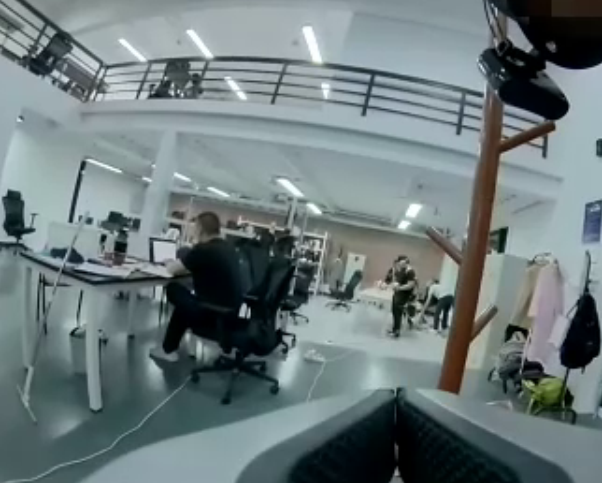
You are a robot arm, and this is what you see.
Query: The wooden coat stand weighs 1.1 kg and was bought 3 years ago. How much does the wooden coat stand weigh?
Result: 1.1 kg
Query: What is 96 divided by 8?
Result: 12
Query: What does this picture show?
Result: It shows a large indoor workspace with someone sitting at a desk, other people in the background and a balcony above.
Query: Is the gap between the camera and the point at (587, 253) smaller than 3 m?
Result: Yes
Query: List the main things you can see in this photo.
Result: People, desk, office chairs, laptop, wooden coat stand, hanging clothes, railing, ceiling lights
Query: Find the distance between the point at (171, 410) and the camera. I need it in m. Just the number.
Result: 1.67
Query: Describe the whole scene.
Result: This is a bright, open workspace with a railed upper level and strip lights on the ceilings. A person in dark clothes sits at a white desk on the left, while other people are further back in the room. A wooden stand rises on the right, near some hanging clothes and bags.
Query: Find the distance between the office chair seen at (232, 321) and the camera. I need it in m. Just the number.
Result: 2.11
